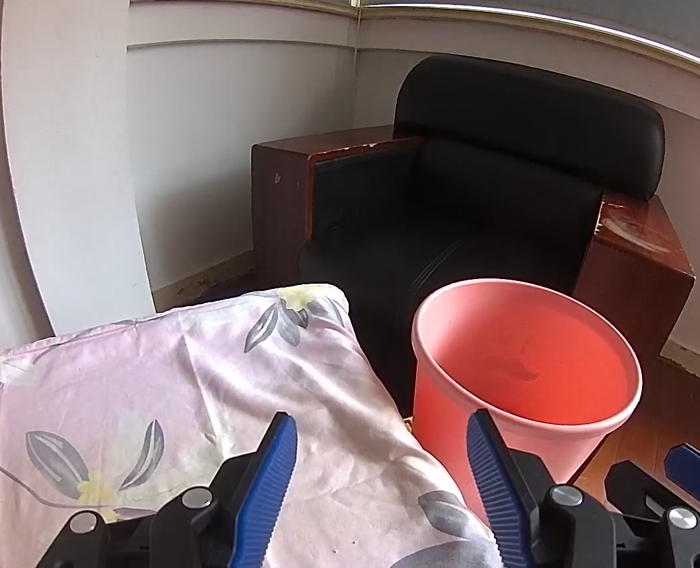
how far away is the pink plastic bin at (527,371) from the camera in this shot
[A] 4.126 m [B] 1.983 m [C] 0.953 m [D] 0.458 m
D
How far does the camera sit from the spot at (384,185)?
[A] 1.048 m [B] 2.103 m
A
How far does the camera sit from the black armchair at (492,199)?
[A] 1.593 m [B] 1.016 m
B
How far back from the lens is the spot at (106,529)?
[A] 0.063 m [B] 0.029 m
A
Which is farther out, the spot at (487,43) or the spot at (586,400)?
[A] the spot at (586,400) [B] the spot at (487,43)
B
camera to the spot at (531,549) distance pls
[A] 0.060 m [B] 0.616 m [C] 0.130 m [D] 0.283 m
A
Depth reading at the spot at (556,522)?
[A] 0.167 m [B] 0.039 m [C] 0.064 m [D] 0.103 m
C
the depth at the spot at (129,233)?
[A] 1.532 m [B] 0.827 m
B
